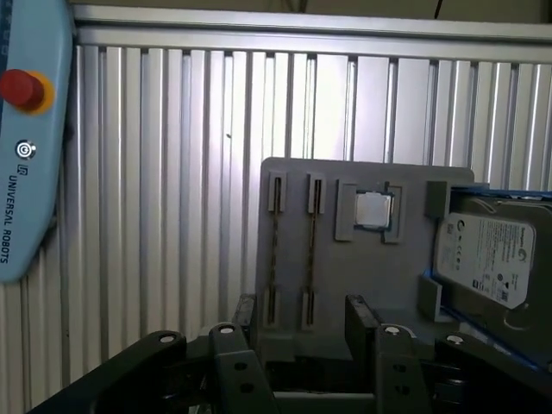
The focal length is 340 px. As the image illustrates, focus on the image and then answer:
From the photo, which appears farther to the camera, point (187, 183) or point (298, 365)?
point (187, 183)

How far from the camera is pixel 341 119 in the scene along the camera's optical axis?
1.074 feet

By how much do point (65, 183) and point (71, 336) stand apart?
15.6cm

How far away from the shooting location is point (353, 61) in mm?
325

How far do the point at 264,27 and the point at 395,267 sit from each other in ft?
0.859

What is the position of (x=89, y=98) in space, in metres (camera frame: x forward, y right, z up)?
(0.323, -0.179, 0.107)

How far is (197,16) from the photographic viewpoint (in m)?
0.314

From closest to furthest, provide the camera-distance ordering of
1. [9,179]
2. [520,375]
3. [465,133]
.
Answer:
[520,375] → [9,179] → [465,133]

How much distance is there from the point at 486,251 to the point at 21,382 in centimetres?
45.4

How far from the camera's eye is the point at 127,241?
336 mm

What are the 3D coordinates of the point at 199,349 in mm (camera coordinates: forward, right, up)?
(108, -25, -44)

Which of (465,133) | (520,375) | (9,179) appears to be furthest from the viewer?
(465,133)

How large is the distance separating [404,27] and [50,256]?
409mm

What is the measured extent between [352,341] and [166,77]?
294 mm

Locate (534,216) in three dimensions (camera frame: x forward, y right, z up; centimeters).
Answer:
(21.1, 16.1, -0.4)

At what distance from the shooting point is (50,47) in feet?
0.938

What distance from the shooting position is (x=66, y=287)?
0.342 metres

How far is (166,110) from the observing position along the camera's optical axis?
0.325 metres

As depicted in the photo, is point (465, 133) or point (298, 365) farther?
point (465, 133)

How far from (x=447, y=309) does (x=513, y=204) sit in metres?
0.116

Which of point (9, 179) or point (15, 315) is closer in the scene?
point (9, 179)

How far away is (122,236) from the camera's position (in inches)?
13.21

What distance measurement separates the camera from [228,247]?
13.31 inches
